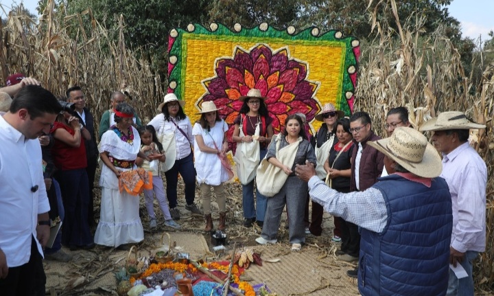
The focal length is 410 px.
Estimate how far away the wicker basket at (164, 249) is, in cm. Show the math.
Endpoints: (164, 232), (166, 262)
Actual size ≈ 30.9 cm
Size in pixels = √((166 − 164)² + (262 − 232)²) = 30 px
Distance = focal length × actual size ÷ size in pixels = 410 × 30.9 ÷ 30 = 422.3 cm
